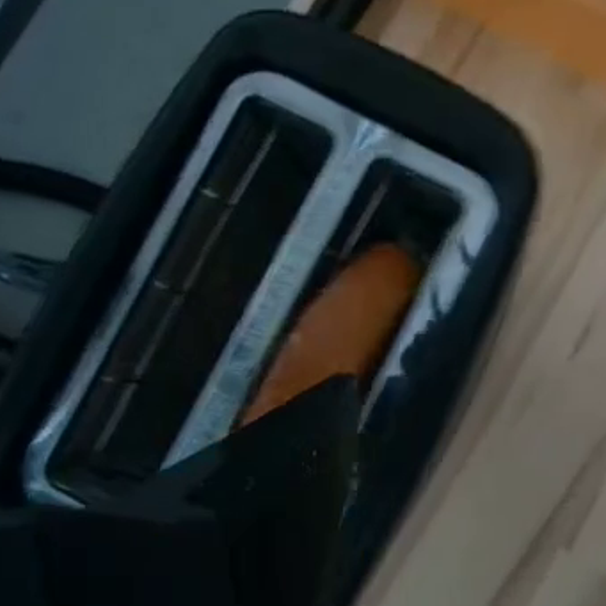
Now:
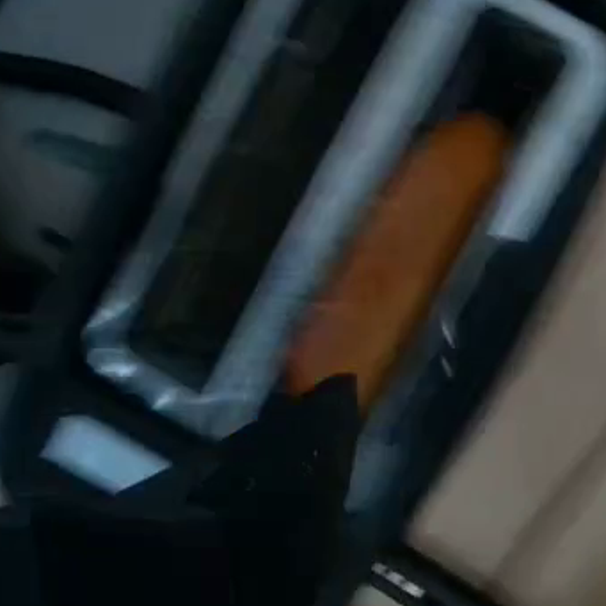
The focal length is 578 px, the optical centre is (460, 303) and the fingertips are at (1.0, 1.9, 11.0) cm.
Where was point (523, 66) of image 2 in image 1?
[423, 211]
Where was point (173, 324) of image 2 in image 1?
[105, 449]
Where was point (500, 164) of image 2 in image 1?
[408, 294]
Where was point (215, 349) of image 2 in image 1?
[152, 468]
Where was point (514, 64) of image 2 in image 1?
[415, 210]
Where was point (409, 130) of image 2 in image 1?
[324, 270]
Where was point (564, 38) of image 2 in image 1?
[455, 186]
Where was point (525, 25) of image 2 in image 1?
[423, 178]
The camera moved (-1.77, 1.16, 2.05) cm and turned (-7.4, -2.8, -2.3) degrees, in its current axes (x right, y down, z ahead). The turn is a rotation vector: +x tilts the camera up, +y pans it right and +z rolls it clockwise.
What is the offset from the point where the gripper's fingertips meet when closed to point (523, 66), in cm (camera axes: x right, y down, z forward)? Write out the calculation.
Match in image 1: (423, 211)
Lens distortion: small
Without the rotation = (423, 211) rotated by (7.4, 2.8, 2.3) degrees = (456, 132)
Shift in x = 456 - 523 = -67 px
Pixels from centre = 456 - 460 = -4 px
Depth = (focal length * move right - pixels from centre * move ahead) / shift = (578 * (-1.77) - (-4) * 2.05) / (-67) = (-1023.06 - (-8.2)) / (-67) = -1014.86 / (-67) = 15.1 cm
Right of the camera = (x - centre x) * depth / focal length = (523 - 460) * 15.1 / 578 = 1.6 cm
Down from the camera = (y - centre y) * depth / focal length = (66 - 303) * 15.1 / 578 = -6.2 cm
Offset = (right, down, depth) - fingertips = (1.6, -6.2, 15.1) - (1.0, 1.9, 11.0) = (0.6, -8.1, 4.1) cm
Between the fingers? no
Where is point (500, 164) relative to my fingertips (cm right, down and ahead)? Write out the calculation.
Match in image 1: (408, 294)
Lens distortion: small
Without the rotation = (408, 294) rotated by (7.4, 2.8, 2.3) degrees = (438, 217)
Shift in x = 438 - 500 = -62 px
Pixels from centre = 438 - 460 = -22 px
Depth = (focal length * move right - pixels from centre * move ahead) / shift = (578 * (-1.77) - (-22) * 2.05) / (-62) = (-1023.06 - (-45.1)) / (-62) = -977.96 / (-62) = 15.8 cm
Right of the camera = (x - centre x) * depth / focal length = (500 - 460) * 15.8 / 578 = 1.1 cm
Down from the camera = (y - centre y) * depth / focal length = (164 - 303) * 15.8 / 578 = -3.8 cm
Offset = (right, down, depth) - fingertips = (1.1, -3.8, 15.8) - (1.0, 1.9, 11.0) = (0.1, -5.7, 4.8) cm
Between the fingers? no
